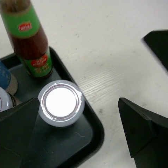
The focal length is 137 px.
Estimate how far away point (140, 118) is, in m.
0.09
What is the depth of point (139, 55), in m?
0.33
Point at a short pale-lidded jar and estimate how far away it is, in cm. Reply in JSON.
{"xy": [61, 103], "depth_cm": 17.3}
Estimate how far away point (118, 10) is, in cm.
37.0
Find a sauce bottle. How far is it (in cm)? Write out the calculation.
Position in the image: (31, 42)
Endpoints: (10, 42), (43, 30)
Apparent size = √((43 - 10)² + (42 - 30)²) = 35 px
Real size ≈ 4.5 cm
Depth = focal length × real size / apparent size = 137 × 4.5 / 35 = 17.6 cm
